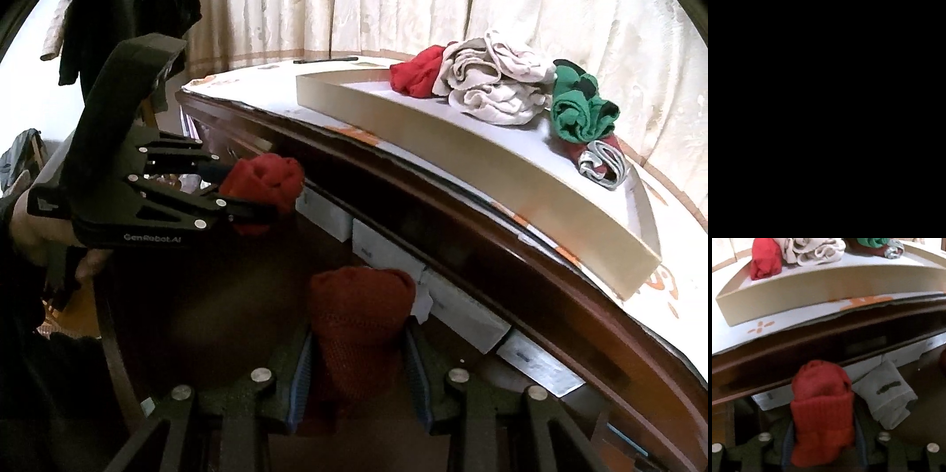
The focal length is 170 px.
Judging by eye, the shallow tray located at (829, 292) is 130 millimetres from the camera.
The shallow tray located at (829, 292) and pixel (848, 256) sit about 196 millimetres from each other.
Of the two, pixel (867, 383) and pixel (773, 289), the one nearest the camera is pixel (773, 289).
